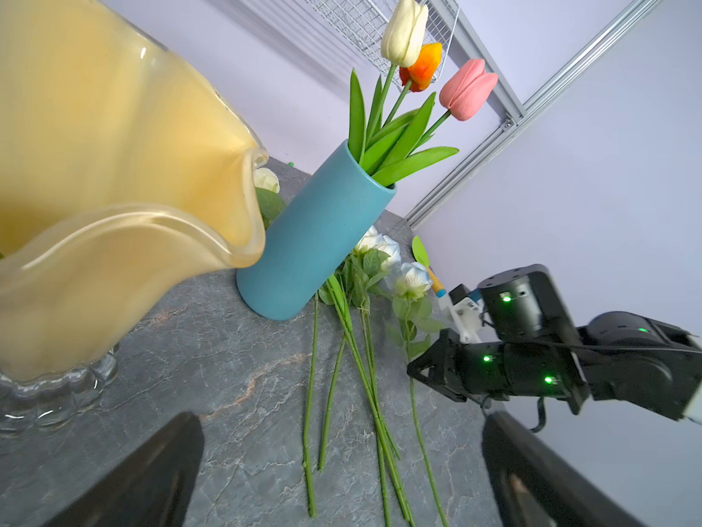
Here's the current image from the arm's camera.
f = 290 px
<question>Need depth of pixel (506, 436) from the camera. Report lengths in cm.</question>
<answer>8.3</answer>
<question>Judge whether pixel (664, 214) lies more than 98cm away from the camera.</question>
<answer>No</answer>
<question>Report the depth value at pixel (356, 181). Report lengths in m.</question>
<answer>0.271</answer>
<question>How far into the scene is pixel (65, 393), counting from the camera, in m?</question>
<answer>0.216</answer>
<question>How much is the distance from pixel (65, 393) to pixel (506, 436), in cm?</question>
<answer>29.6</answer>
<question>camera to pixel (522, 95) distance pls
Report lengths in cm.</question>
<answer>74.7</answer>
